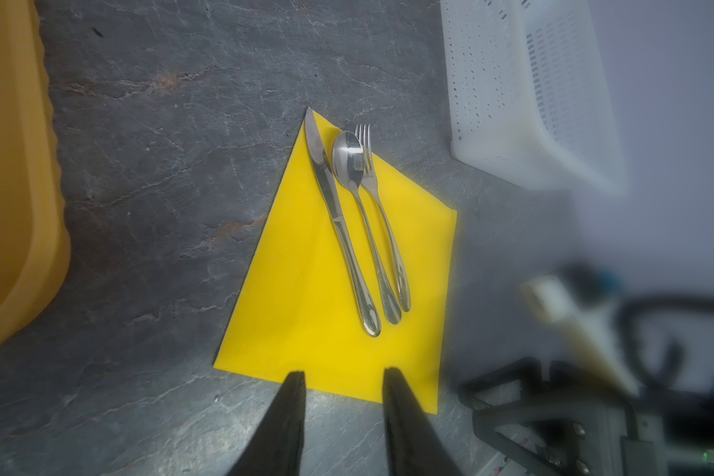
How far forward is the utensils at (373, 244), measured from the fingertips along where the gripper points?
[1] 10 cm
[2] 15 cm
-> 2
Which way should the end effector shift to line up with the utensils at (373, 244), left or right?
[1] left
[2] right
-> 2
